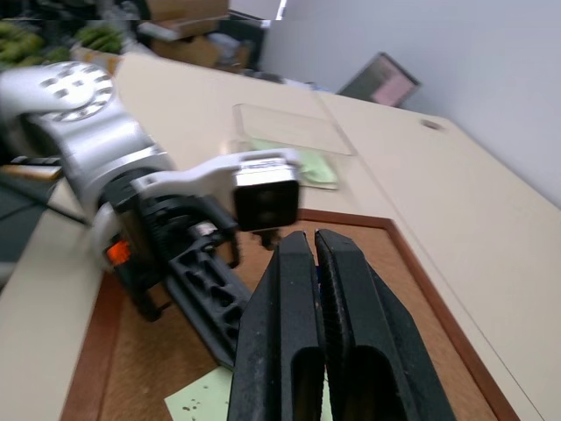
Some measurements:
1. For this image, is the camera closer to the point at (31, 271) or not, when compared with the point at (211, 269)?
No.
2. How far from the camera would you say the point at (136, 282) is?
15.7 centimetres.
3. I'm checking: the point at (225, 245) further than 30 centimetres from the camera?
No.
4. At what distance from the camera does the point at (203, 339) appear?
14.1 centimetres.
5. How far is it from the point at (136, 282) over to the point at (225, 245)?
4.4 centimetres.
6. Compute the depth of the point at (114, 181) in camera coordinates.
18.4 centimetres.
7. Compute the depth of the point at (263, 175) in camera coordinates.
18.2 centimetres.
